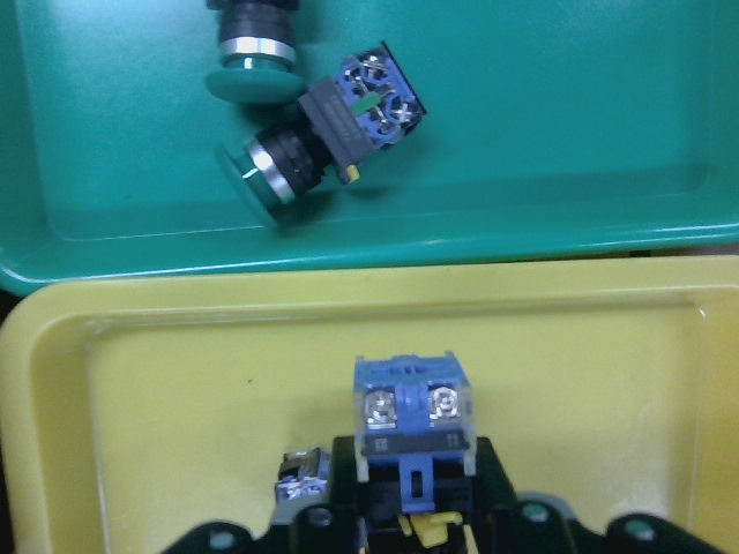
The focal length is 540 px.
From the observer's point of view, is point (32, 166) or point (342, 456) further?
point (32, 166)

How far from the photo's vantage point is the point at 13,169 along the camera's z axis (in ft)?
0.702

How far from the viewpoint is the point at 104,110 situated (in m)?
0.223

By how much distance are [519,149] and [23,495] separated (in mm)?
252

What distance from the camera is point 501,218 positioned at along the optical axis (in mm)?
231

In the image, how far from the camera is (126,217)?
22.9 cm

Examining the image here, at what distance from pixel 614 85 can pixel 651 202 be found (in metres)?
0.054

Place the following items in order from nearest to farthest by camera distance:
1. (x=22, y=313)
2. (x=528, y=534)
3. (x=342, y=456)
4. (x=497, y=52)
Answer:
(x=528, y=534) → (x=342, y=456) → (x=22, y=313) → (x=497, y=52)

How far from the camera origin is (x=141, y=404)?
0.242 m

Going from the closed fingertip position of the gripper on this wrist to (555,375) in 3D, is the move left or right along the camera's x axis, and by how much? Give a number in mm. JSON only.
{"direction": "right", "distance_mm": 75}

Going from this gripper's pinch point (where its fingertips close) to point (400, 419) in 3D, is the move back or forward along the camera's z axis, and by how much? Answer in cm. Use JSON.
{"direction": "back", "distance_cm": 2.1}

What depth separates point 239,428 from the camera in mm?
247

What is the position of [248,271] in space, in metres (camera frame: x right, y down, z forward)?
(-0.049, -0.002, 0.215)

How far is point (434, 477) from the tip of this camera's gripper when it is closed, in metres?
0.023

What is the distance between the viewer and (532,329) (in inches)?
9.78

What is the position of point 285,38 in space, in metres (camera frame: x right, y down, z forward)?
(-0.032, -0.089, 0.200)

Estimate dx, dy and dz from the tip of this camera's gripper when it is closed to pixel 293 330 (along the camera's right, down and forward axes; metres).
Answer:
(-0.047, -0.034, 0.081)

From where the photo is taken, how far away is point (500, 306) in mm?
245

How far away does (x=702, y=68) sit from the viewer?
0.777 ft

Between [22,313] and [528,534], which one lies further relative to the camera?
[22,313]

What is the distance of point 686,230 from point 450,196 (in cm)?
9.6

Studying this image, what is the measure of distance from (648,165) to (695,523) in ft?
0.589

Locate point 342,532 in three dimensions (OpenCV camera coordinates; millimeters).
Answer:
(-6, 52, 109)

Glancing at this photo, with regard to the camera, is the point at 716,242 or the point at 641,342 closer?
the point at 716,242

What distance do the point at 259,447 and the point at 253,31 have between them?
0.177m

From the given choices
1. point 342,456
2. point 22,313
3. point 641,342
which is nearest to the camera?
point 342,456

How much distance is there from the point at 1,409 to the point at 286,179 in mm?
143
